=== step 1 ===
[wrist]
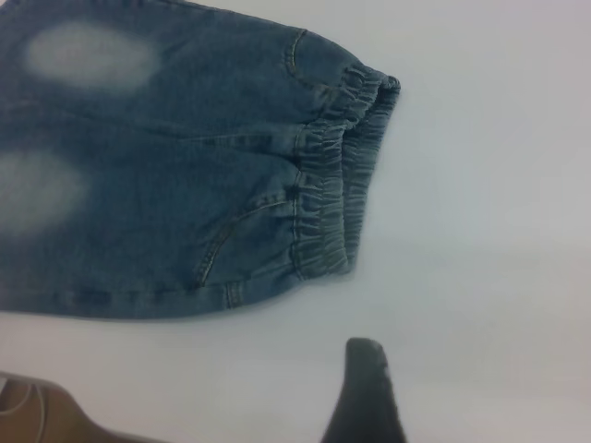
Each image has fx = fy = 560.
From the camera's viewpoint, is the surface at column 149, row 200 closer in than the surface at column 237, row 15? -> Yes.
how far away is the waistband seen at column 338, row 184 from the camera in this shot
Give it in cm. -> 49.5 cm.
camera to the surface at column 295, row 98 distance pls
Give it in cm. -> 54.6 cm.
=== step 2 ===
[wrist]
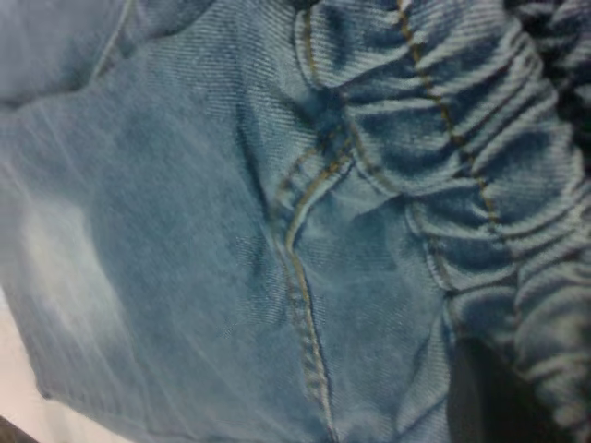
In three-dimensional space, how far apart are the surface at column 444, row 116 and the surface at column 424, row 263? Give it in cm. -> 4.2 cm.
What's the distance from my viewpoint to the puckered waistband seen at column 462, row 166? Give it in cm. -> 13.9 cm.
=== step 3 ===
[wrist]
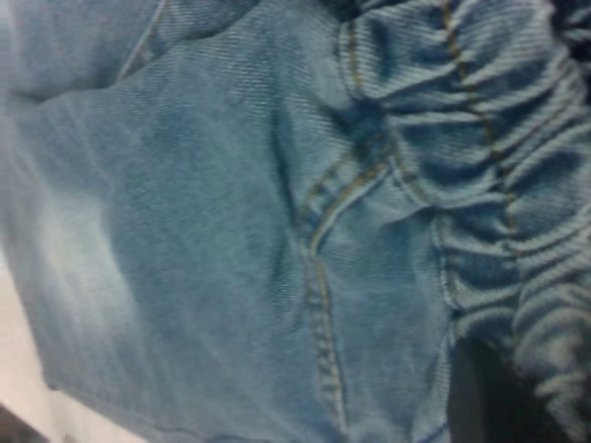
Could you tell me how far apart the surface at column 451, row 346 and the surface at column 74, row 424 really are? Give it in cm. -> 41.8 cm.
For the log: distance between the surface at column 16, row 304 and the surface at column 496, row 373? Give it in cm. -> 50.0 cm.
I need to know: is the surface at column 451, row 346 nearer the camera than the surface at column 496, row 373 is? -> No.
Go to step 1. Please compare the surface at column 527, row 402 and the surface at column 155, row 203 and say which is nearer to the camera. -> The surface at column 527, row 402.
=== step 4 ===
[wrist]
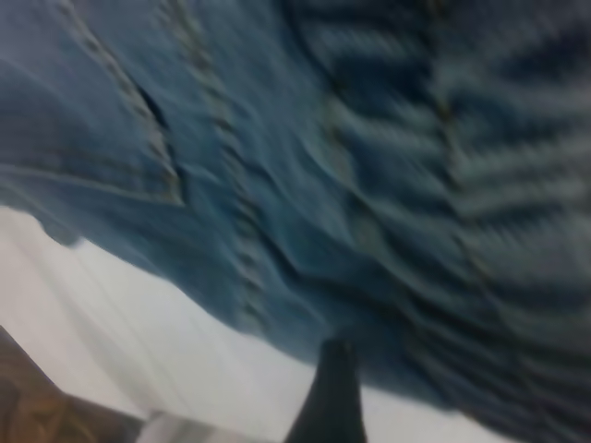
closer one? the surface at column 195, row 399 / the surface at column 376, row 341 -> The surface at column 376, row 341.
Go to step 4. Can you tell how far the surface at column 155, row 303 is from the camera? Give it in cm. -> 34.6 cm.
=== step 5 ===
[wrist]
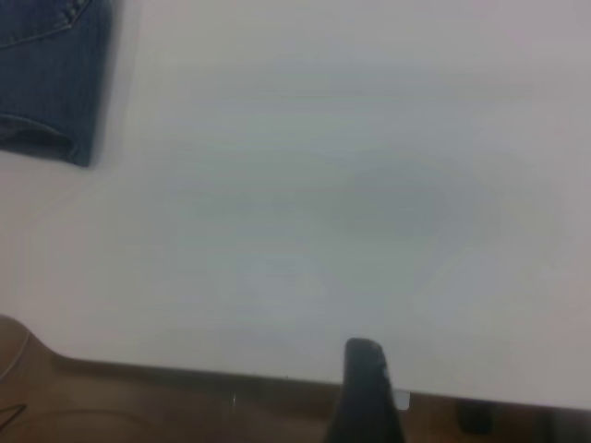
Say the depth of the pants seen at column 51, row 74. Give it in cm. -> 45.8 cm.
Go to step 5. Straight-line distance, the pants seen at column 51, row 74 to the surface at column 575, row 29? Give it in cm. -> 40.6 cm.
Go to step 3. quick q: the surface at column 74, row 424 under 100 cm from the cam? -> Yes.
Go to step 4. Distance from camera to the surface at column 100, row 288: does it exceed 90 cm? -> No.
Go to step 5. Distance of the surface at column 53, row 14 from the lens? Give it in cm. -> 47.5 cm.
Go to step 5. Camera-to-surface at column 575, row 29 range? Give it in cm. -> 41.8 cm.
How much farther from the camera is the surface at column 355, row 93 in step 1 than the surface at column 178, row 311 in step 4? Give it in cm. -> 21.4 cm.
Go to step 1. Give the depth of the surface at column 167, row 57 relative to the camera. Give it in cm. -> 61.2 cm.
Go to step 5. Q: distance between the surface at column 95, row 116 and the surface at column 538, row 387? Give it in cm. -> 37.0 cm.
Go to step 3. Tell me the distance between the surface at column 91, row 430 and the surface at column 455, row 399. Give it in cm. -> 39.3 cm.
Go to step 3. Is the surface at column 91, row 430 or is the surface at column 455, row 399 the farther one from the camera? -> The surface at column 91, row 430.
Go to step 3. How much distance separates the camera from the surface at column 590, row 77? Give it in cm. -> 11.5 cm.
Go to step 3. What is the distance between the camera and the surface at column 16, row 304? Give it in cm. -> 51.4 cm.
